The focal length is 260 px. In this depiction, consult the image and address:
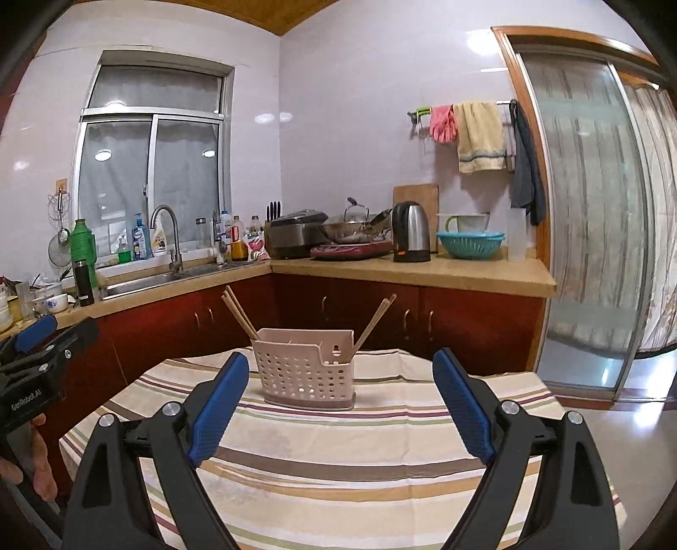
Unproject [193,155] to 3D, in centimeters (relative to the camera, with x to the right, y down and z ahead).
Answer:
(-104.3, -92.6, 146.7)

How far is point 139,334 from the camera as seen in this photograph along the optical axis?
71.6cm

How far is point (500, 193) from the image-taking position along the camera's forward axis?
0.989m

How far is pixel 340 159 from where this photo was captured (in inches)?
59.29

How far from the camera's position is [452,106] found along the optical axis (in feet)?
3.056

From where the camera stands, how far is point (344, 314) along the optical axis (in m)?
0.981

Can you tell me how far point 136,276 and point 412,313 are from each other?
1.386 m

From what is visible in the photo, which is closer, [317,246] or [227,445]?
[227,445]

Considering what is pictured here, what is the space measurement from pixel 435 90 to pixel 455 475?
155.3cm

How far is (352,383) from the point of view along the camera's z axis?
448mm

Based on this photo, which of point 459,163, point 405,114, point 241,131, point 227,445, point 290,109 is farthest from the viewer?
point 290,109

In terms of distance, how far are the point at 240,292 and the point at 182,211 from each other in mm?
905

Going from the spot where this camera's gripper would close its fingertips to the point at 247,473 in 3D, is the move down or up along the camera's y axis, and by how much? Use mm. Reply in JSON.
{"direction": "down", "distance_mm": 247}

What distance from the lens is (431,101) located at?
1062mm

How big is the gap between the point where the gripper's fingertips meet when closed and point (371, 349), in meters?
0.832

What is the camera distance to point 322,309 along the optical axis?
1050 millimetres

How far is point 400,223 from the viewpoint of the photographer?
0.911m

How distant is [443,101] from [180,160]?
5.546 ft

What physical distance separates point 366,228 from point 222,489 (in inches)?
41.55

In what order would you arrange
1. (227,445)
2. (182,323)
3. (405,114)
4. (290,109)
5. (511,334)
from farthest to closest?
(290,109), (405,114), (182,323), (511,334), (227,445)

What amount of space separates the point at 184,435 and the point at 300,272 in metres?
1.016

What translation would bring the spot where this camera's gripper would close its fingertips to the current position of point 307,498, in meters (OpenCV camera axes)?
(-0.045, 0.250, 0.130)

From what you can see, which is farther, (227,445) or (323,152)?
(323,152)

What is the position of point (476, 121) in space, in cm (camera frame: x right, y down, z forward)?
(61.7, -73.9, 87.9)

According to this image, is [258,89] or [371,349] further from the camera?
[258,89]

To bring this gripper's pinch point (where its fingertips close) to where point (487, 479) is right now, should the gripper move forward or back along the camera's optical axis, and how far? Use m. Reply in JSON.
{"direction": "back", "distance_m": 0.082}

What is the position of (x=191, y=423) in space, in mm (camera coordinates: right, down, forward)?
(-50, 47, 68)
